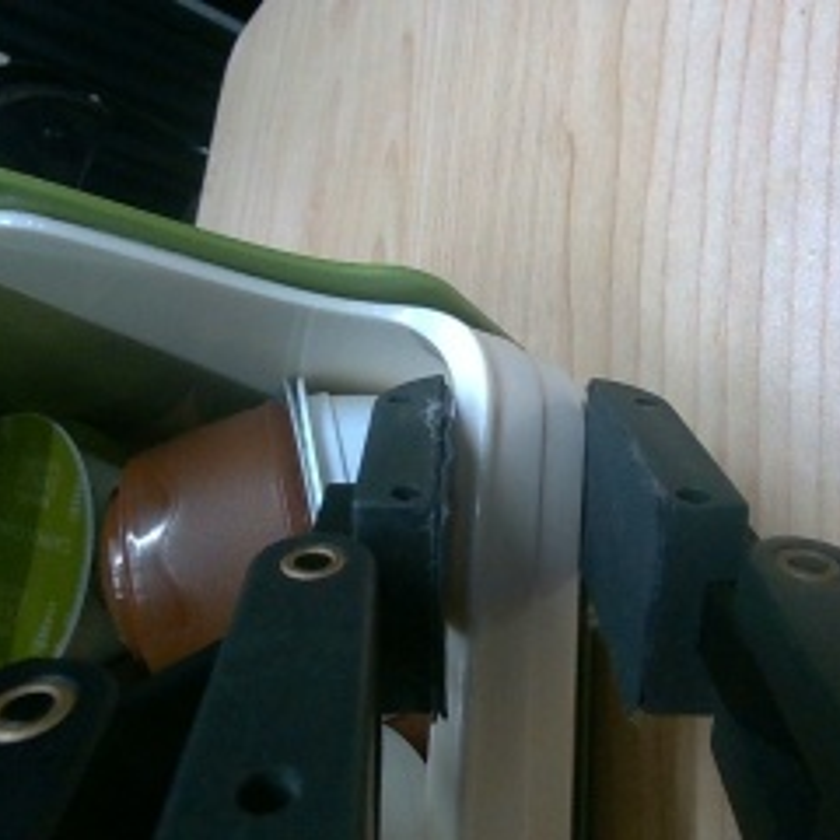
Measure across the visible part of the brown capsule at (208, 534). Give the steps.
Physical size ≈ 3.0 cm
Opposite edges: (103, 580), (302, 495)
Size in the image = √((302 - 103)² + (580 - 495)²) = 216 px
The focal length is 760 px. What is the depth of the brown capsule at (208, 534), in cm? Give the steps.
Depth = focal length × physical size / size in the image = 760 × 3.0 / 216 = 10.6 cm
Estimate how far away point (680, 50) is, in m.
0.166
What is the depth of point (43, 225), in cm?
7.7
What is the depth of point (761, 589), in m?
0.067
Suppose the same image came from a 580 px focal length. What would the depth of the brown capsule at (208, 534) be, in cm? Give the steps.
Depth = focal length × physical size / size in the image = 580 × 3.0 / 216 = 8.1 cm
